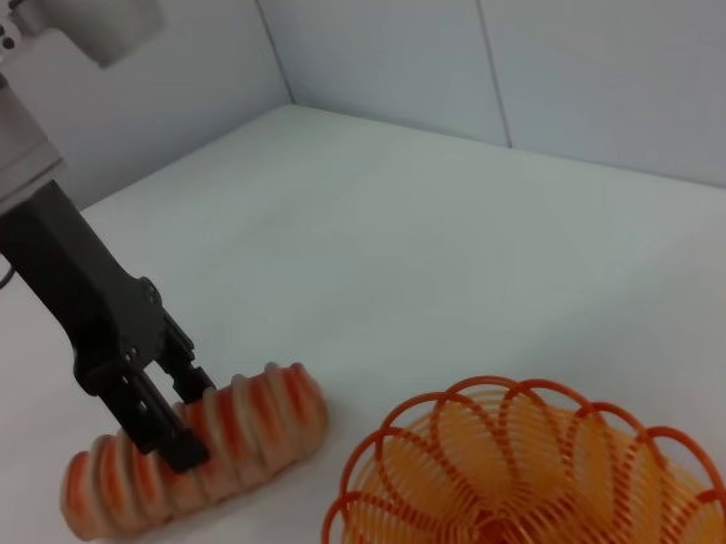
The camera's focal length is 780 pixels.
what is distance between the long bread at (239, 441) and the basket at (530, 490)

About 0.144 meters.

The basket at (530, 490) vs pixel (266, 298): is the first one farther from the camera?

No.

Is pixel (359, 133) nearer to the point the photo was taken from than the long bread at (239, 441)?

No.

What is the depth value of the desk at (435, 237)?

About 0.570 meters.

How far is pixel (299, 518) from where the picture was taken?

About 0.379 meters.

